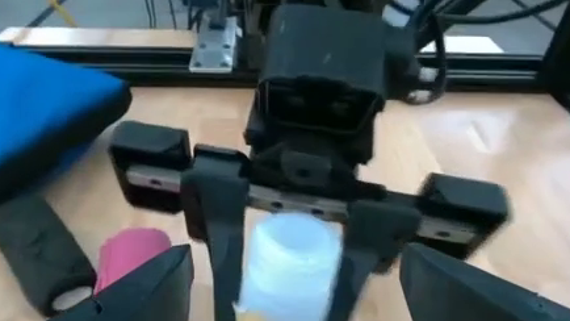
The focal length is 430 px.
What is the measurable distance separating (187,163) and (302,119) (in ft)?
0.184

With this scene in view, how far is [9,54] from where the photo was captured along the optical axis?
15.73 inches

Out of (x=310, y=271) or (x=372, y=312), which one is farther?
(x=372, y=312)

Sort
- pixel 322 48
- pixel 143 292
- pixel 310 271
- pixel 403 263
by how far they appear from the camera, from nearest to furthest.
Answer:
pixel 143 292, pixel 403 263, pixel 310 271, pixel 322 48

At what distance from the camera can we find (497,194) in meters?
0.184

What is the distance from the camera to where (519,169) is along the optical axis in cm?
40.7

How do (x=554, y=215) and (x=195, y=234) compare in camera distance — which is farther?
(x=554, y=215)

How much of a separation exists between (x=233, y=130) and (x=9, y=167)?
7.97 inches

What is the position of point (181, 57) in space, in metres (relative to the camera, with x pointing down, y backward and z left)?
(-0.126, -0.522, 0.127)

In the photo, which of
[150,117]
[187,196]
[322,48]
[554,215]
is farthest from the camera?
[150,117]

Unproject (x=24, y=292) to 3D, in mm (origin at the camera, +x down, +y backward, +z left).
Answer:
(81, -247, 161)

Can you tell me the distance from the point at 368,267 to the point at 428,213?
1.67 inches

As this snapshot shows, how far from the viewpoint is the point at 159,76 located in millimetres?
489

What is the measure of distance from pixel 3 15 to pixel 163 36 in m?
2.982

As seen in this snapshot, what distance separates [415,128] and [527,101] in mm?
159

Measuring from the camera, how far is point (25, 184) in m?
0.312

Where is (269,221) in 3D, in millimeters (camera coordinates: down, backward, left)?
(21, -147, 5)

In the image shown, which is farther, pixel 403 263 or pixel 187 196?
pixel 187 196

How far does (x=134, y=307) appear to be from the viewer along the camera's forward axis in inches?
2.64

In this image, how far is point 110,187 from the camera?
0.355 m

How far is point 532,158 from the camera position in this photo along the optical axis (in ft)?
1.384

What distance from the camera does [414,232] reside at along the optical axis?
6.91 inches
